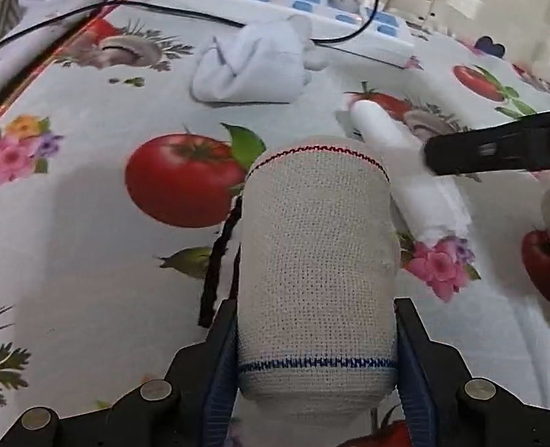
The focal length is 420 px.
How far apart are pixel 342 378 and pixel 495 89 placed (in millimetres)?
434

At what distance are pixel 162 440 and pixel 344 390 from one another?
0.138 feet

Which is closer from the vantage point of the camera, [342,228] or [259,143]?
[342,228]

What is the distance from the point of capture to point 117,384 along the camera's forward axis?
5.59 inches

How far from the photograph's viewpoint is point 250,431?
0.142m

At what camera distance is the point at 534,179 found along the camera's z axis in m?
0.299

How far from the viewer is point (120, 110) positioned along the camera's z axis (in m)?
0.234

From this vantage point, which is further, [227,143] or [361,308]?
[227,143]

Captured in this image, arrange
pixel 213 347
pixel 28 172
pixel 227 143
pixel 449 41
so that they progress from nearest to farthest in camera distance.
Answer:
1. pixel 213 347
2. pixel 28 172
3. pixel 227 143
4. pixel 449 41

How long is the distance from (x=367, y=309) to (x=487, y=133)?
0.329 ft

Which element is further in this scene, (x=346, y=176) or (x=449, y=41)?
(x=449, y=41)

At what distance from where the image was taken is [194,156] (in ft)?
0.736

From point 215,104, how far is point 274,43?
0.055 m

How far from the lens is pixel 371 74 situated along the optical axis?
338mm

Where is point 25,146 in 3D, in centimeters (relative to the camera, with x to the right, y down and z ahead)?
(-14.2, -4.1, 20.1)

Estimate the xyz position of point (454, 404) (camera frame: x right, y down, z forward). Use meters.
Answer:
(0.035, 0.037, 0.072)

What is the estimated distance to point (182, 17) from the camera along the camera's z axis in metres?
0.331

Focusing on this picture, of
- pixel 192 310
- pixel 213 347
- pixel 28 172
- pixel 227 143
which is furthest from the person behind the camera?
pixel 227 143

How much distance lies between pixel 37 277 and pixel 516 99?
19.11 inches

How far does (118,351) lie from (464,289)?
0.174 metres

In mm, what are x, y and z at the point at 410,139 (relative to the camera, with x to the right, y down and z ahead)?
(81, -51, 237)

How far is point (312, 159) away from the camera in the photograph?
113mm

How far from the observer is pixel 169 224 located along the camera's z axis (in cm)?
19.3
